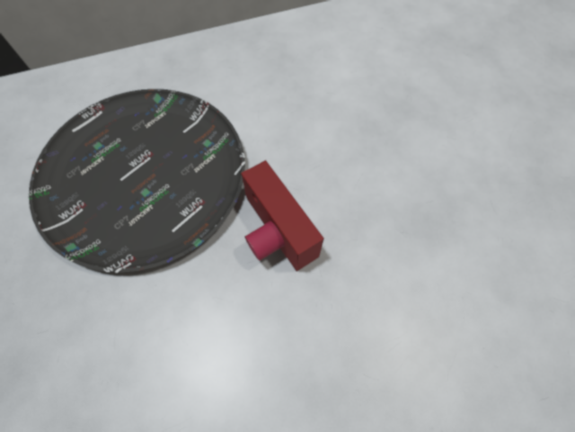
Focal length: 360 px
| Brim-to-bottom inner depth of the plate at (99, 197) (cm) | 1.0 centimeters |
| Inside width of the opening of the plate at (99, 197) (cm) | 18.4 centimeters |
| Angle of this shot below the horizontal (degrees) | 65 deg |
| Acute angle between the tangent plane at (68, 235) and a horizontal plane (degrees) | 23 deg |
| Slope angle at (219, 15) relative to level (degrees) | 90 deg |
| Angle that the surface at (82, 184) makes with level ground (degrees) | 0 deg |
